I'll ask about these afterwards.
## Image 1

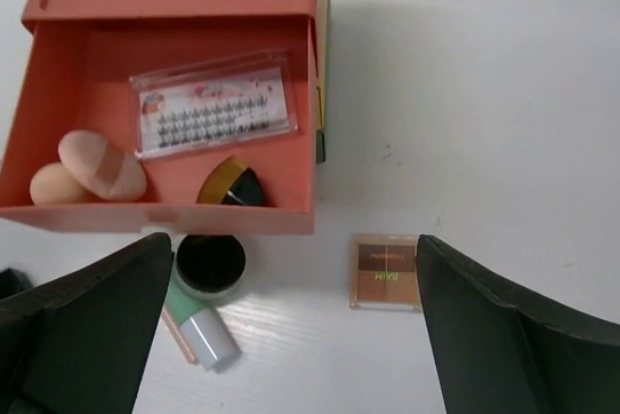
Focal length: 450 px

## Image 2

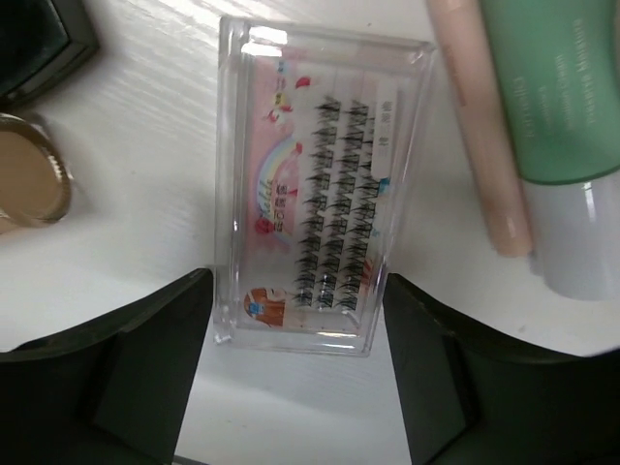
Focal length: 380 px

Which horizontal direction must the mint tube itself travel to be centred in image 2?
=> left
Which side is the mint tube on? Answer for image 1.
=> left
